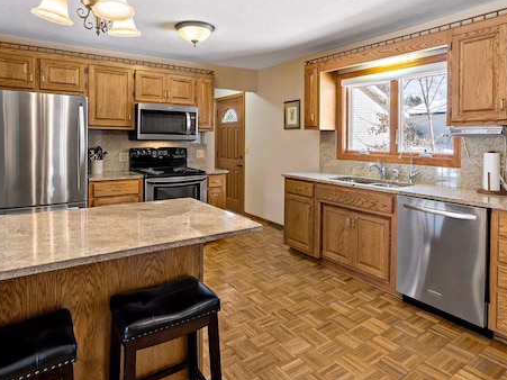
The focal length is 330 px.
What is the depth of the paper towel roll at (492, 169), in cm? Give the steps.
Endpoints: (491, 151), (491, 191)
Actual size: about 30.4 cm
Size in the image = 191 - 151 = 40 px
Distance from the camera = focal length * actual size / size in the image = 330 * 30.4 / 40 = 250.8 cm
